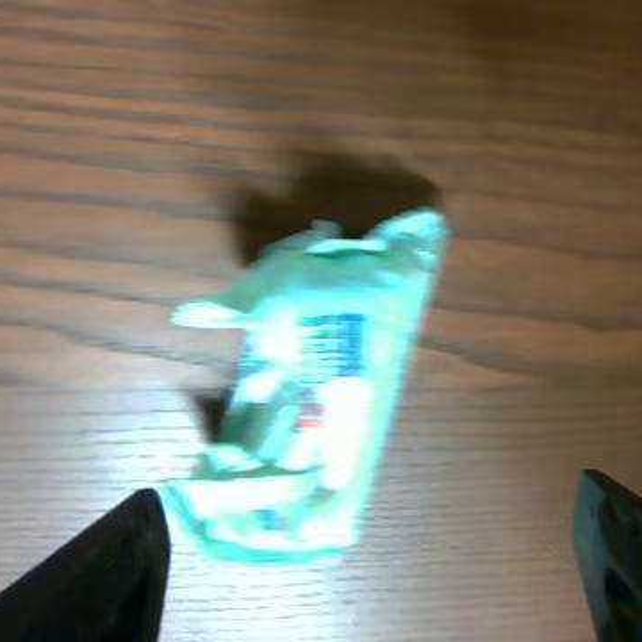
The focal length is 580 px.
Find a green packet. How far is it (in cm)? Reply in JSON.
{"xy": [327, 302], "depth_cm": 15.3}
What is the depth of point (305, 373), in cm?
15.7
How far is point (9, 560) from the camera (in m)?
0.21
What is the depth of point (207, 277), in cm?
18.8
